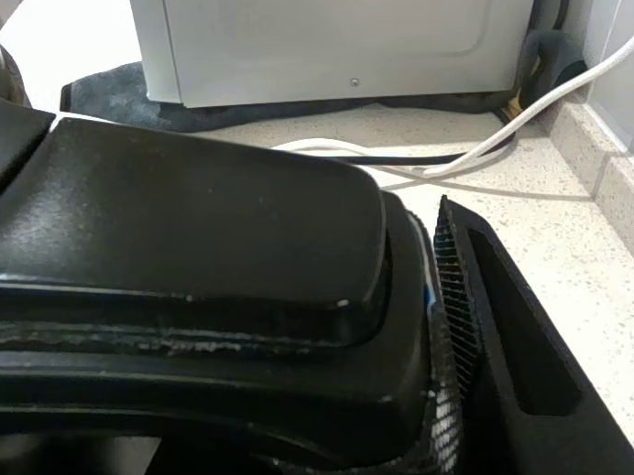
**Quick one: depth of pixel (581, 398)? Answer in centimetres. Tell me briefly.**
Roughly 7.3 cm.

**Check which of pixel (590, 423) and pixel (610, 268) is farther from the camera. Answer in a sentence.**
The farther one is pixel (610, 268).

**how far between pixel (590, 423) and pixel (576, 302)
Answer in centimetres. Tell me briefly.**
Around 35.6 cm.

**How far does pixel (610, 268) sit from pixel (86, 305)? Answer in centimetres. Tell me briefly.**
Close to 43.1 cm.

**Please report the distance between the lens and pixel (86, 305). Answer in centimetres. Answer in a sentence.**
It's 5.3 cm away.

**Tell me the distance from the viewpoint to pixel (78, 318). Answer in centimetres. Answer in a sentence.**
The camera is 5.4 cm from pixel (78, 318).

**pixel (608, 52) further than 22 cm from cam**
Yes.

